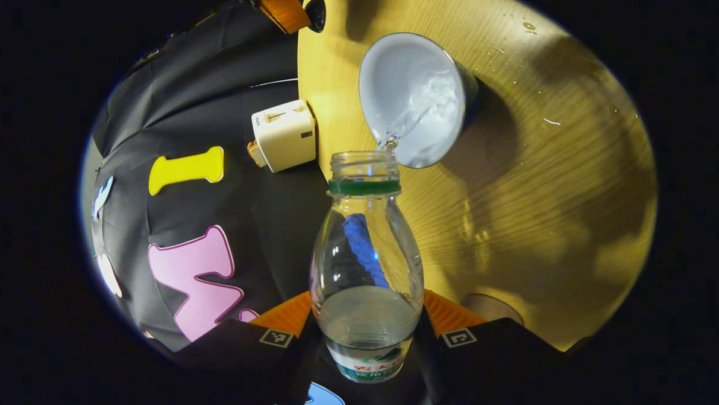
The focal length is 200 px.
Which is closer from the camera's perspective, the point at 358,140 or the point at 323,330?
the point at 323,330

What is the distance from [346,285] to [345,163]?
0.209ft

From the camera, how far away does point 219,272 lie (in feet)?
1.115

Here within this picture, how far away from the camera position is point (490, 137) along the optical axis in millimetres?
107

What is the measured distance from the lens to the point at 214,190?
0.446 metres

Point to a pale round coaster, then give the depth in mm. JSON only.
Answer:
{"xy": [492, 308], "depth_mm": 168}

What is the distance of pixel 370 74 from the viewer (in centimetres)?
10.3

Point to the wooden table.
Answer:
(555, 178)

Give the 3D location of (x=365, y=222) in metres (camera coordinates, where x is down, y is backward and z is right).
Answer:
(0.010, -0.084, 0.003)

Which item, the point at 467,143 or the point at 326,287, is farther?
the point at 467,143

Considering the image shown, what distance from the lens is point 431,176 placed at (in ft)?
0.618

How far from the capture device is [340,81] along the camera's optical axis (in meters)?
0.248

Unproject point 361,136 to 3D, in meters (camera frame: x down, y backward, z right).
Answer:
(-0.114, -0.276, 0.002)

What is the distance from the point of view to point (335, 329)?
81 mm

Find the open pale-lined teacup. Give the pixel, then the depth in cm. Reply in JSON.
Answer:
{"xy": [414, 97], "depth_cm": 9.8}

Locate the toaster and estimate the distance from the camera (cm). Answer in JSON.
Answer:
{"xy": [284, 135], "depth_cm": 42.9}

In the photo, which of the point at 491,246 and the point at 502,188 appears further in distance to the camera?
the point at 491,246

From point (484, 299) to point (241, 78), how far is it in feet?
3.456

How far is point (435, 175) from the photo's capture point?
0.183 meters

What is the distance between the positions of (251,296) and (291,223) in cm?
23.8

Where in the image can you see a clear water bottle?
(366, 251)

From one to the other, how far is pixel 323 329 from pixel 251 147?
1.772ft
